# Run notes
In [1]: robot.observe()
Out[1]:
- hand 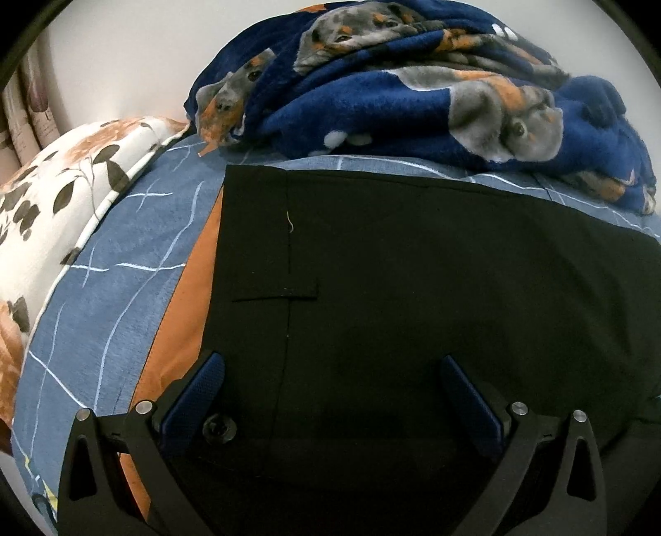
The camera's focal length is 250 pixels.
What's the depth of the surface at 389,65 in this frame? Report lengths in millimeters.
166

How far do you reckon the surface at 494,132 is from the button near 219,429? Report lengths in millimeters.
288

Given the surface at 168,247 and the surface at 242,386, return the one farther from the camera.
surface at 168,247

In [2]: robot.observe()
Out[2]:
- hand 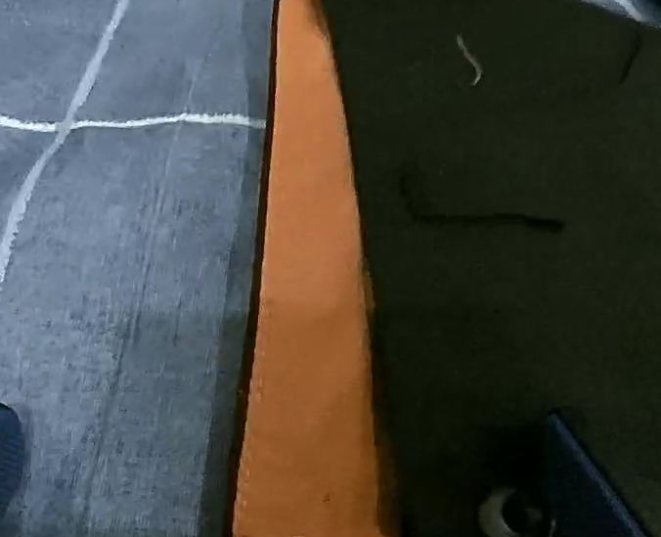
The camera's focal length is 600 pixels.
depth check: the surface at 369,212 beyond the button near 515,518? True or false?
True

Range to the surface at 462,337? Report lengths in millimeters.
125

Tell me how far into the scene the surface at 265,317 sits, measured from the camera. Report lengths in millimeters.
113

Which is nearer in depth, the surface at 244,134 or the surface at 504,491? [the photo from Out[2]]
surface at 504,491

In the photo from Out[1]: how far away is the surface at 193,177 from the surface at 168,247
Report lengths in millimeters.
127

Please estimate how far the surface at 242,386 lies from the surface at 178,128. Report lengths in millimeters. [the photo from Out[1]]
495

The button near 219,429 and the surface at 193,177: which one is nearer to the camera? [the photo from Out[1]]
button near 219,429

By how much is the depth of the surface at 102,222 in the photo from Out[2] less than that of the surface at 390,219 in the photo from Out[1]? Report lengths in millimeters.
27

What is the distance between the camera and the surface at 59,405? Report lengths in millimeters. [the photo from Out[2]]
108

